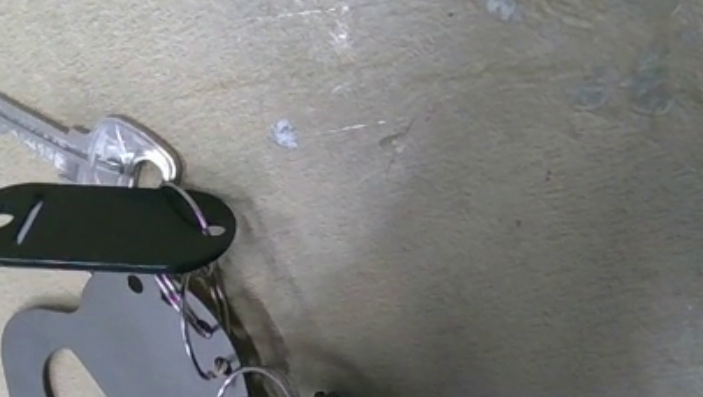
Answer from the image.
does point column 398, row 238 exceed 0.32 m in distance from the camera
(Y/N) N.
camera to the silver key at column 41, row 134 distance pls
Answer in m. Its depth is about 0.152 m.
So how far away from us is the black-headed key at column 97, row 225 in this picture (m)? It's about 0.131 m away.
